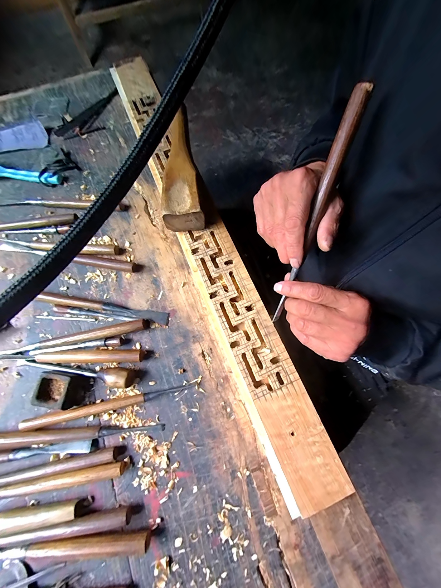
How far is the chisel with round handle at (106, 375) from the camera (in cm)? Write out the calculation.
Endpoints: (25, 364), (136, 373)
True span ~ 16.4 cm
Span in pixels = sqrt((136 - 25)**2 + (373 - 364)**2) = 111 px
Focal length ~ 210 px
Distance from the camera = focal length * true span / span in pixels = 210 * 16.4 / 111 = 31.0 cm
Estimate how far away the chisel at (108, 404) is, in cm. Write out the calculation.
Endpoints: (17, 428), (197, 383)
True span ~ 26.6 cm
Span in pixels = sqrt((197 - 17)**2 + (428 - 383)**2) = 186 px
Distance from the camera = focal length * true span / span in pixels = 210 * 26.6 / 186 = 30.0 cm
